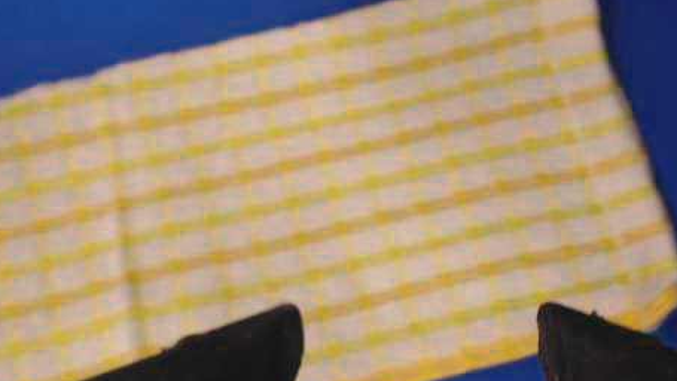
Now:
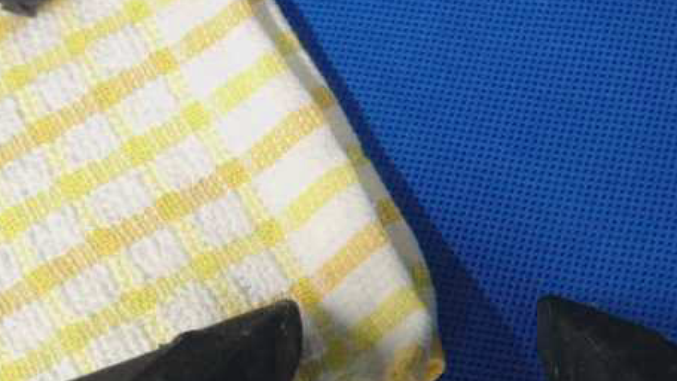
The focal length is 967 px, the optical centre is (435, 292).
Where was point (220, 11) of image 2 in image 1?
[589, 92]
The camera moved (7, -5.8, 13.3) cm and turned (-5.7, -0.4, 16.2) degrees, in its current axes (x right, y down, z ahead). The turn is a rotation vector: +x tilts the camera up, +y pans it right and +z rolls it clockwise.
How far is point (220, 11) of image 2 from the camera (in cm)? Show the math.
Match in image 1: (589, 92)
Lens distortion: small
Corrected for the turn = (589, 92) rotated by (5.7, 0.4, -16.2) degrees = (523, -47)
Disparity in x = 523 - 220 = 303 px
Pixels from centre = 523 - 435 = 88 px
Depth = (focal length * move right - pixels from centre * move ahead) / disparity = (967 * 7 - 88 * 13.3) / 303 = (6769 - 1170.4) / 303 = 5598.6 / 303 = 18.5 cm
